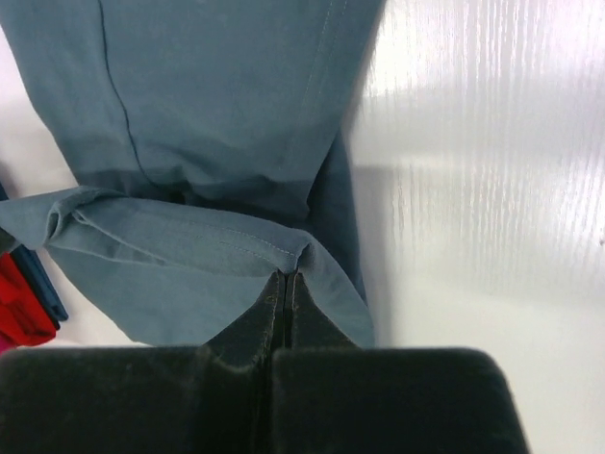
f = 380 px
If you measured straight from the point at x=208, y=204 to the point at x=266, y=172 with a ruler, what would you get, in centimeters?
5.4cm

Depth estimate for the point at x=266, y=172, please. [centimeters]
22.0cm

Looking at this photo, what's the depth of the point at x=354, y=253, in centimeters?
22.7cm

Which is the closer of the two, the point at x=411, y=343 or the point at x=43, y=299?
the point at x=411, y=343

